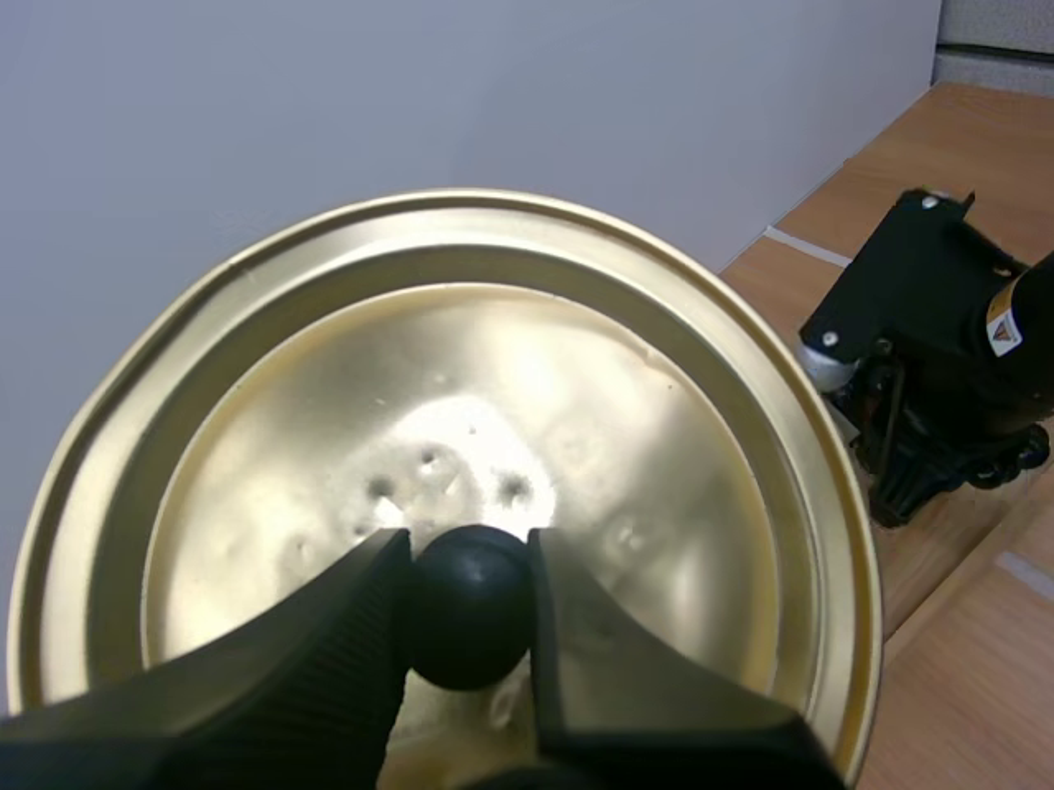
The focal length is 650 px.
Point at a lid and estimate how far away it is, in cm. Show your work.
Position in the image: (430, 362)
Edges: (68, 434), (860, 500)
Apparent span = √((860 − 68)² + (500 − 434)²) = 795 px
Actual span ≈ 16.4 cm
Depth = focal length × actual span / apparent span = 650 × 16.4 / 795 = 13.4 cm
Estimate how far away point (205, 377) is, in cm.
14.0
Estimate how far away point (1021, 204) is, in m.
0.532
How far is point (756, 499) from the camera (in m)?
0.141
